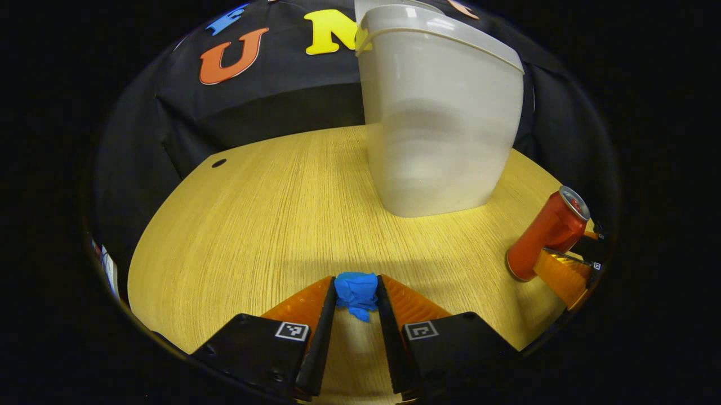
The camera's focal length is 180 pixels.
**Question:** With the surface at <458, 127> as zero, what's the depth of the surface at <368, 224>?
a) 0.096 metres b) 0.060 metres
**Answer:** a)

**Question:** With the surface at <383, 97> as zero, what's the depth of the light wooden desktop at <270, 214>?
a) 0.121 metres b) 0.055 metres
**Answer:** a)

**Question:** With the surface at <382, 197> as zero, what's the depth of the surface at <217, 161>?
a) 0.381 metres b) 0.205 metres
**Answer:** b)

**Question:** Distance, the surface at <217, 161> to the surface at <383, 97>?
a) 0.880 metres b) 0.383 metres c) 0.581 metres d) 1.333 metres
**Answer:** c)

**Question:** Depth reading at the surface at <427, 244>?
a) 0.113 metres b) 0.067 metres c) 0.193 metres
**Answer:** c)

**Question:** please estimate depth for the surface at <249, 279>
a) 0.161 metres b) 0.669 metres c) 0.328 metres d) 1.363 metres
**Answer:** a)

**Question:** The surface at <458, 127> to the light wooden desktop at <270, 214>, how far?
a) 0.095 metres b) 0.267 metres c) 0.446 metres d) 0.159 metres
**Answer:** b)

